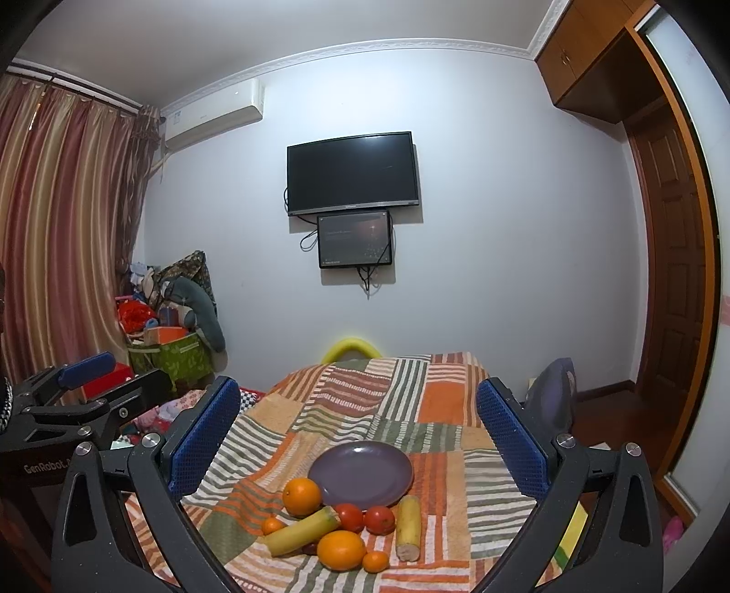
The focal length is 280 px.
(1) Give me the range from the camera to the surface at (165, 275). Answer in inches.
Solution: Roughly 60.9 inches.
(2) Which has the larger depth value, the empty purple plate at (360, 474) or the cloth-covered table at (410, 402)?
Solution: The cloth-covered table.
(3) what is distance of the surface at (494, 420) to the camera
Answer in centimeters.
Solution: 10.2 centimeters.
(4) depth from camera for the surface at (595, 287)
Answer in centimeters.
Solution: About 132.5 centimeters from the camera.
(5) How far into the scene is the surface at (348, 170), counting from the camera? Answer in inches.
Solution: 55.8 inches or so.
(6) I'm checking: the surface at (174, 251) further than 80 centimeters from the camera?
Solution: yes
